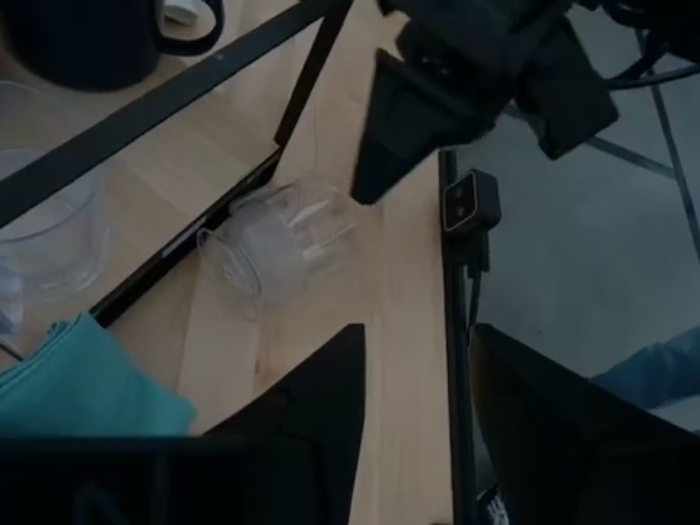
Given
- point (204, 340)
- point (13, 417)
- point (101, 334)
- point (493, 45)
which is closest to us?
point (493, 45)

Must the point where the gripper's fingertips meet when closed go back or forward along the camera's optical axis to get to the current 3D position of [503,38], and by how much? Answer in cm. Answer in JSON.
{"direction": "forward", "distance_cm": 6.7}

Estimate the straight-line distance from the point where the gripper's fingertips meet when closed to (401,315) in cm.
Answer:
27.4

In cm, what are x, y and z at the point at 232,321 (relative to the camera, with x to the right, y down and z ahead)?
(-8.0, 4.1, 32.9)

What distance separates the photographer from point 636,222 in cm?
199.6

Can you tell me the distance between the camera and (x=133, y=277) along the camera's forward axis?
0.282 metres

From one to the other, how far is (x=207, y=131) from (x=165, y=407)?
0.180 m

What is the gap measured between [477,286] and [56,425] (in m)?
0.302

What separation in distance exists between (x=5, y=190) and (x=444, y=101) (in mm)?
181

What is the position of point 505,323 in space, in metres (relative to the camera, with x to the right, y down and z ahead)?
(0.513, 0.199, 1.523)

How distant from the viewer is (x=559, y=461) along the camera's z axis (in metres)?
0.063

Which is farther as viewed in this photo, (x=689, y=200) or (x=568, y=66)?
(x=689, y=200)

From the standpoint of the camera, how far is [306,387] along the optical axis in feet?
0.240

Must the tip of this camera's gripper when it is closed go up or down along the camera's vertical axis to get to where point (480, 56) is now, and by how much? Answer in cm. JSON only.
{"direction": "up", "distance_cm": 10.0}

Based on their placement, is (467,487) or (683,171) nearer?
(467,487)

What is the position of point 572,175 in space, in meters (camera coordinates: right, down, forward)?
(0.950, -0.371, 1.955)

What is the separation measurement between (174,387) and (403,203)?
0.238 metres

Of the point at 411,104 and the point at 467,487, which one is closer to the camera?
the point at 411,104

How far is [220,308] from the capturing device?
330mm

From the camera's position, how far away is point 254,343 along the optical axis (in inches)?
12.97

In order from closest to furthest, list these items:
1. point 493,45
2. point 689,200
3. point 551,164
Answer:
1. point 493,45
2. point 551,164
3. point 689,200

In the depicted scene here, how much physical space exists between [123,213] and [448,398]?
0.265 meters

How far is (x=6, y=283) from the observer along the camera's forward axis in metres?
0.251

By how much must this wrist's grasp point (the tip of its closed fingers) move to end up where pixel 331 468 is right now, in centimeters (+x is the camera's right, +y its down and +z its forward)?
(-2.0, 1.0, -4.1)

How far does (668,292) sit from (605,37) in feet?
4.980

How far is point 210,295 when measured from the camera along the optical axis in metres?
0.331

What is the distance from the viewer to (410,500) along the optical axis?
328 mm
